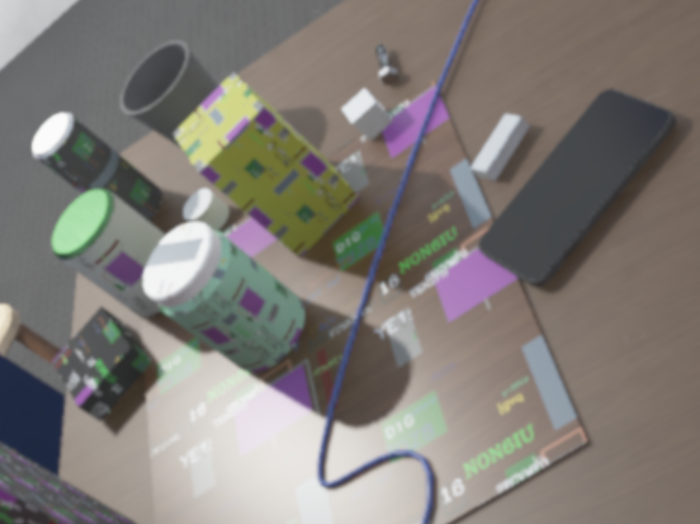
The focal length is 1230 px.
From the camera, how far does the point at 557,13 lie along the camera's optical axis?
1.008 m

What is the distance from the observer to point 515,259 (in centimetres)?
87.4

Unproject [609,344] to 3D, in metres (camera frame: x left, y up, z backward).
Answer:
(-0.166, -0.052, -0.799)

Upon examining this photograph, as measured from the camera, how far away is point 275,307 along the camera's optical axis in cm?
95.7

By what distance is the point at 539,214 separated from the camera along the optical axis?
0.883 m

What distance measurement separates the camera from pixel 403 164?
3.348 feet

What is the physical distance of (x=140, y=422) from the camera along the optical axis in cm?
105.5

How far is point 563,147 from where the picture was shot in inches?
35.60

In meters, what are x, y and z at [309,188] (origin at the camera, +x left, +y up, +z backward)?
(0.034, 0.060, -1.006)

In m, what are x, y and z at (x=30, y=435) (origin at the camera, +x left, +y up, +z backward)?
(0.403, -0.219, -1.548)

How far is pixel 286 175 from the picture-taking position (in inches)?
39.00

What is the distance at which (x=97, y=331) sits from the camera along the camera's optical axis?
3.655 ft
